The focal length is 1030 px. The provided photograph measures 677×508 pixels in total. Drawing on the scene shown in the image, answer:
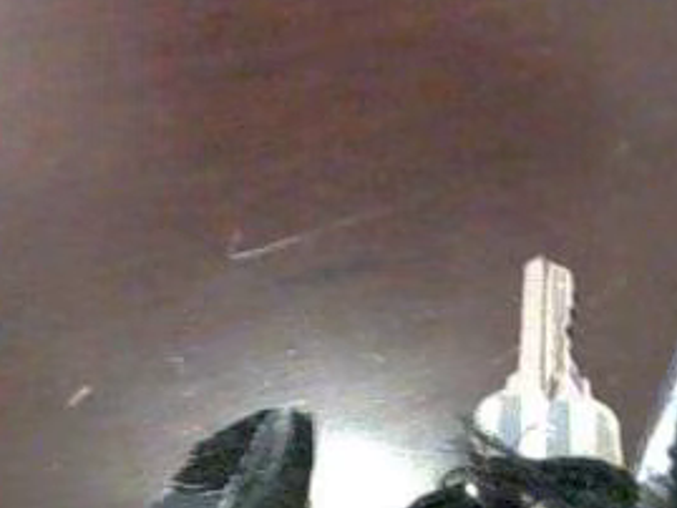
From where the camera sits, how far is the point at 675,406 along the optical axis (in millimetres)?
131

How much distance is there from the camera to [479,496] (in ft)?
0.329

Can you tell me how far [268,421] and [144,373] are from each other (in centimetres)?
4.3

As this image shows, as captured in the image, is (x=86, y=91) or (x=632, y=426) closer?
(x=632, y=426)

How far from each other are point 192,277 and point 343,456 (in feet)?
0.135

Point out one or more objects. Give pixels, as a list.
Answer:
- single key [537,383]

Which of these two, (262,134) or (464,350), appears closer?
(464,350)

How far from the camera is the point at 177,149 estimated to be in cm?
17.9

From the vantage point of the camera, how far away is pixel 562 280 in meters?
0.144

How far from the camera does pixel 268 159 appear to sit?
173 millimetres

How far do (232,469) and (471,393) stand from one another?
46mm

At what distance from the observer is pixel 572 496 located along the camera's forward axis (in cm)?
9.8

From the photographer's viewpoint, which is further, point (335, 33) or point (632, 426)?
point (335, 33)

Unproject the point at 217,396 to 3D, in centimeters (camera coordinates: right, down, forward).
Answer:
(-1.6, 1.9, 13.9)

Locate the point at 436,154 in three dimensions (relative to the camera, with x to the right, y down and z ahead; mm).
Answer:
(16, -16, 167)

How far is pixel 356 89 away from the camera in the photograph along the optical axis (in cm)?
18.3

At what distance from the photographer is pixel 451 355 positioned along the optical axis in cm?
13.8

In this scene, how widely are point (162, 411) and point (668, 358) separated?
67 millimetres
